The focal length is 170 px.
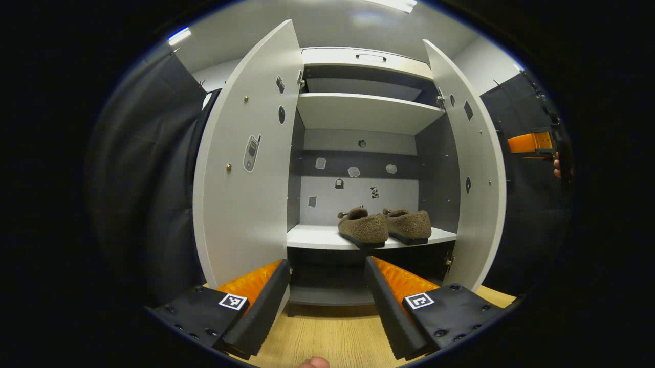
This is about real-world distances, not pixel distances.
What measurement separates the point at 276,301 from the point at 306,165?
1.975ft

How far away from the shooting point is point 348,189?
64.5 centimetres

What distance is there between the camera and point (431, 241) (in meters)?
0.340

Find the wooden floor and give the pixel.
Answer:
[327,337]

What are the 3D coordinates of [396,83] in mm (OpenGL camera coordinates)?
(282, 469, -492)

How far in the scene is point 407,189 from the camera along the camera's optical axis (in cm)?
63.5

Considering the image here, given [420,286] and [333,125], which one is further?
[333,125]

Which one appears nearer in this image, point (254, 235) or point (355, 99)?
point (254, 235)

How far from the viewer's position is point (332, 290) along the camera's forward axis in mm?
418

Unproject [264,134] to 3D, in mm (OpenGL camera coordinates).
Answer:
(-97, 91, -229)

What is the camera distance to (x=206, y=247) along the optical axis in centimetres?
10.7

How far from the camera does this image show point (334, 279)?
49.3cm

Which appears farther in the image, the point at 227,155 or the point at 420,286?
the point at 227,155

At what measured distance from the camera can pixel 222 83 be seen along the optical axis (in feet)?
3.100

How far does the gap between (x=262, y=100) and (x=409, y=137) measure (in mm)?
670

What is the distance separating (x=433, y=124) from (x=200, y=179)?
695 millimetres

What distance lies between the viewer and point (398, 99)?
16.43 inches

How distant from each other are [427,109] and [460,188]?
12.03 inches

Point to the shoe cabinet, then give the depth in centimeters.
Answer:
(366, 110), 49.3 centimeters
